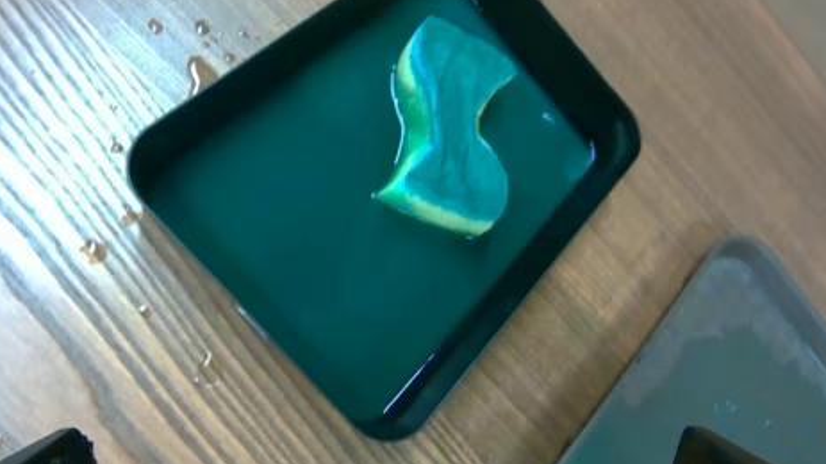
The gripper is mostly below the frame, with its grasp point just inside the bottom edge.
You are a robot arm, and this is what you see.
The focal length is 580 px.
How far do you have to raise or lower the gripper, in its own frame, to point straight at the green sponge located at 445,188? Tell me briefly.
Move 3.4 cm down.

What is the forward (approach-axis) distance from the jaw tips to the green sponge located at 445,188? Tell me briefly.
About 22.9 cm along the axis.

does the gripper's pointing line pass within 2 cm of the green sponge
no

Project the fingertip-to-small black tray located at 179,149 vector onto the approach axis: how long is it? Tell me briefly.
20.9 cm or so.

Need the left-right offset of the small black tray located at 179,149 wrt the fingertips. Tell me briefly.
Something like 10.2 cm to the left.

